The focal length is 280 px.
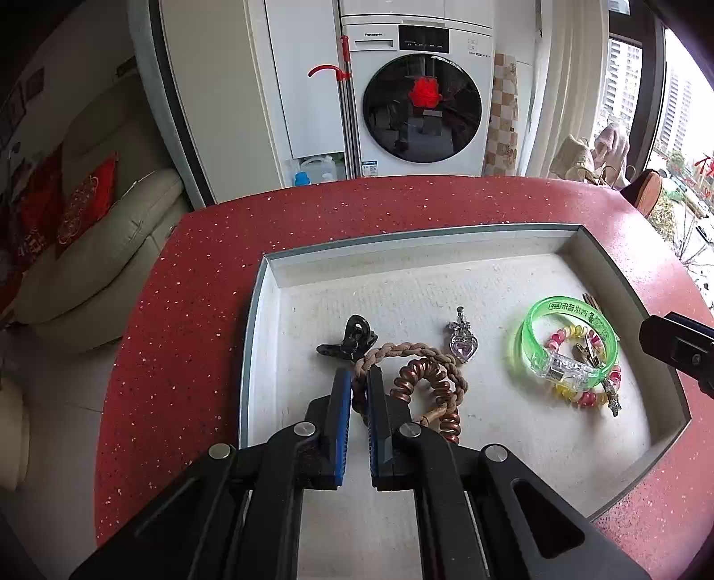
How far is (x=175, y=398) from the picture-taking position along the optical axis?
165mm

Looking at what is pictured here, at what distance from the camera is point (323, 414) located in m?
0.09

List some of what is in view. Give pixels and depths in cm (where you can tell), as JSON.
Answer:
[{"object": "braided brown bracelet", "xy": [414, 352]}, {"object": "copper coil band", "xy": [430, 379]}, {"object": "black hair clip", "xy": [352, 340], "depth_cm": 16.1}, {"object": "heart pendant", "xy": [463, 338], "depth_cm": 16.7}, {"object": "sofa", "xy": [103, 249]}, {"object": "washing machine", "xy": [422, 98], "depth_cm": 83.9}]

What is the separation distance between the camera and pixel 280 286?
21.2 centimetres

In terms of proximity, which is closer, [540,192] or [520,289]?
[520,289]

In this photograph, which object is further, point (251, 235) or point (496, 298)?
point (251, 235)

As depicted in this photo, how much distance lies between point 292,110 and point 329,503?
47.04 inches

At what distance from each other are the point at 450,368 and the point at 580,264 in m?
0.20

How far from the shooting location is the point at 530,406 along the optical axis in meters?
0.14

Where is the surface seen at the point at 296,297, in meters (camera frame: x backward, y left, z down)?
(-0.209, 0.049, -0.006)

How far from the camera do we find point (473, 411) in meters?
0.14

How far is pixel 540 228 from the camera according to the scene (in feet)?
0.65

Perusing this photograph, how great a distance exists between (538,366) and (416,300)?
0.324 ft

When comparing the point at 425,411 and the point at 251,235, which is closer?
the point at 425,411

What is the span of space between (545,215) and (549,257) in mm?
90

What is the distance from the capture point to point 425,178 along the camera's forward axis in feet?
1.07

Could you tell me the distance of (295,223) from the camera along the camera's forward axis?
0.28 metres

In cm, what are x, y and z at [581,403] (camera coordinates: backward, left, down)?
(-12.9, -14.6, 6.5)
